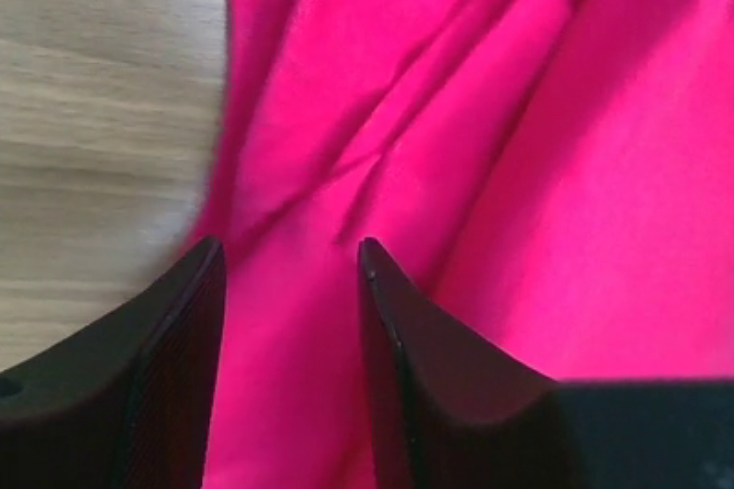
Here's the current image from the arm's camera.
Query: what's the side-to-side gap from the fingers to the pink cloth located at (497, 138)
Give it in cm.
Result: 5.8cm right
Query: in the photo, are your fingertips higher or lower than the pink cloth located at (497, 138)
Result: lower
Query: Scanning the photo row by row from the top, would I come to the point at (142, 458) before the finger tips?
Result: no
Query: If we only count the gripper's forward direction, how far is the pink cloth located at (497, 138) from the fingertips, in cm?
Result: approx. 5.5cm
